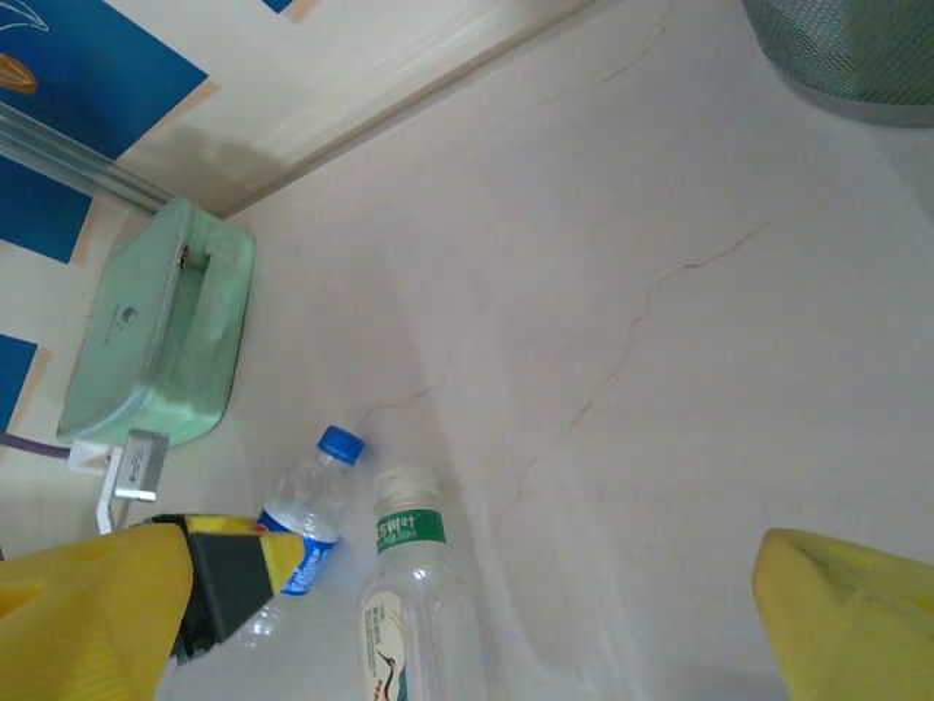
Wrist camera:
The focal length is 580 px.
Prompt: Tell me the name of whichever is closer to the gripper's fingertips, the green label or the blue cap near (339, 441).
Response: green label

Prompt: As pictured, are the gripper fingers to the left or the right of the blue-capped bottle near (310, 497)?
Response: right

